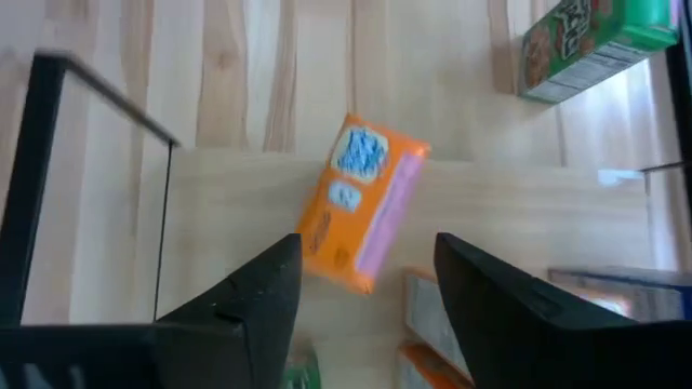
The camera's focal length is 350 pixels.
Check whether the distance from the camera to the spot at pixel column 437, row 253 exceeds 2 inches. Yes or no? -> yes
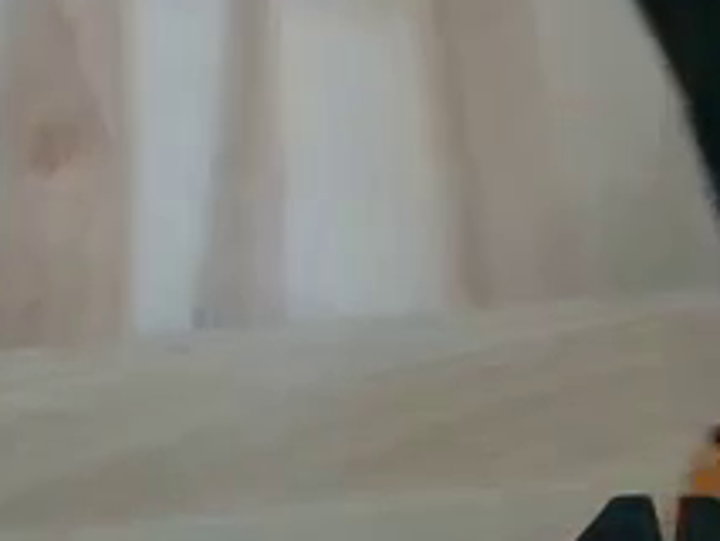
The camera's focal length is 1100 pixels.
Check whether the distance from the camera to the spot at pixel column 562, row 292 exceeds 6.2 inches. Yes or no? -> yes
